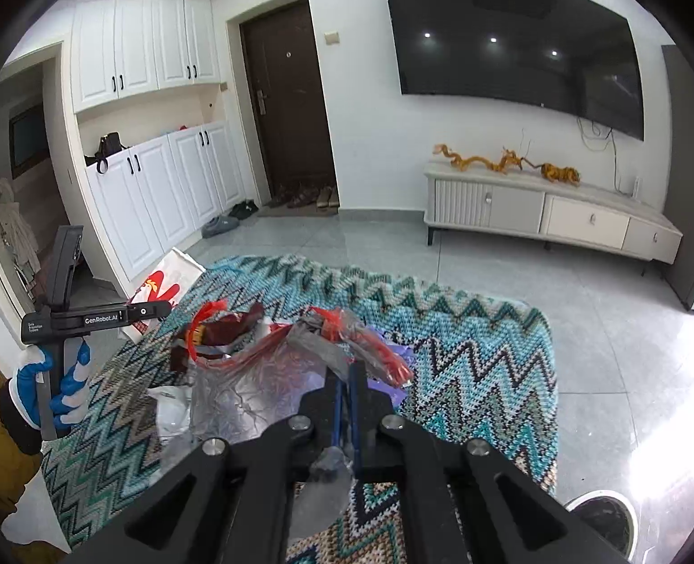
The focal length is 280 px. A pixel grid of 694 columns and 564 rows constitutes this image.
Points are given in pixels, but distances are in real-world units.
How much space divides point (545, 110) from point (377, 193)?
119.6 centimetres

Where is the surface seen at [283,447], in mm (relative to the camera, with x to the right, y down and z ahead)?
(-18, 47, 67)

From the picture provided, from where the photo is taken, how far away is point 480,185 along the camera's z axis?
1.173 metres

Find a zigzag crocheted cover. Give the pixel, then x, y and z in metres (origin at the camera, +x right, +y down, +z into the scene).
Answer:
(462, 334), at (0.133, 0.059, 0.295)

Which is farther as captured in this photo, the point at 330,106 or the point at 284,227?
the point at 284,227

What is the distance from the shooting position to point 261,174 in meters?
2.475

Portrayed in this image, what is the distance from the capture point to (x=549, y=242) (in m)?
1.357

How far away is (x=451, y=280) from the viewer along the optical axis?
1174 millimetres

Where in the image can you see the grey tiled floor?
(597, 315)

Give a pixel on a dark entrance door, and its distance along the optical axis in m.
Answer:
(286, 95), 2.027 m

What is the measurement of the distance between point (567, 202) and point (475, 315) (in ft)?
4.213

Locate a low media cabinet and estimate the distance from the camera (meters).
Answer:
(552, 213), 1.103 meters

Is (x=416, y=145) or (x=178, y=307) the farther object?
(x=416, y=145)

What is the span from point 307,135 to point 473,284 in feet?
6.270

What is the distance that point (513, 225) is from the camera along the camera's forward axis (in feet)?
4.000

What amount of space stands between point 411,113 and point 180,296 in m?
1.514

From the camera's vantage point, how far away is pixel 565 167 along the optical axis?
1.119 metres

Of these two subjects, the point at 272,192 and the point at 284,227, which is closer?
the point at 284,227

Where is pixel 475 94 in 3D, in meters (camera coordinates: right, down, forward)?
(0.671, -0.996, 1.094)

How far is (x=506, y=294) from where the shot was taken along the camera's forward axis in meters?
1.046

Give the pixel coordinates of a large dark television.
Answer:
(521, 60)

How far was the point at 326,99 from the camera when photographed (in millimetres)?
1436
